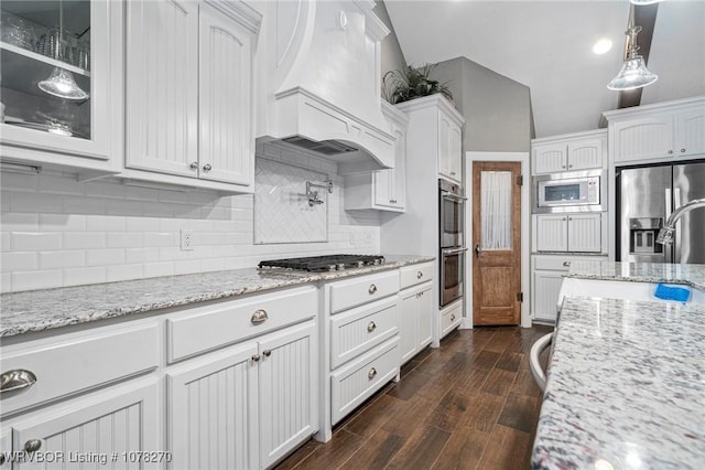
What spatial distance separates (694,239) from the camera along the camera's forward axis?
3273mm

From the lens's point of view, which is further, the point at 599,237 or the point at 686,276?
the point at 599,237

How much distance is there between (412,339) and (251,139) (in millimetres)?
2039

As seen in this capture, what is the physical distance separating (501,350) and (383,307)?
5.52 ft

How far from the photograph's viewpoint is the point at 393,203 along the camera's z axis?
328 centimetres

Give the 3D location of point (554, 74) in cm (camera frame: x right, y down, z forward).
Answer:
(242, -192, 403)

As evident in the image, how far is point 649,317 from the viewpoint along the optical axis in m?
0.82

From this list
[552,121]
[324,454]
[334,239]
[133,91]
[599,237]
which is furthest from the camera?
[552,121]

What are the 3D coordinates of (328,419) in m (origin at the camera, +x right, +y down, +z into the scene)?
(-0.13, 1.01, 1.83)

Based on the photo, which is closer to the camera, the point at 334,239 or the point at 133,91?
the point at 133,91

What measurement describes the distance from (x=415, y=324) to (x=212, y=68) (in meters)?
2.38

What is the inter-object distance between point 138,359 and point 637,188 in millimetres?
4553

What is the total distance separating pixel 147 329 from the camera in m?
1.09

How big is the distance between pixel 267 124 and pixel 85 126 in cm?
86

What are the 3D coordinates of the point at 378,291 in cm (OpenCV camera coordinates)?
(17, 38, 226)

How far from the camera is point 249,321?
4.67ft

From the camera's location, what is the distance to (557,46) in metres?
3.75

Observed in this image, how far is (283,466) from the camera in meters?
1.64

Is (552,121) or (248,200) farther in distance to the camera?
(552,121)

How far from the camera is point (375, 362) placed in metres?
2.24

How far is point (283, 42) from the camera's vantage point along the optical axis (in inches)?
75.8

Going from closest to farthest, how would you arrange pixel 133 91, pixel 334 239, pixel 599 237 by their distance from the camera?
pixel 133 91
pixel 334 239
pixel 599 237

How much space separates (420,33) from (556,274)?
3.28 metres
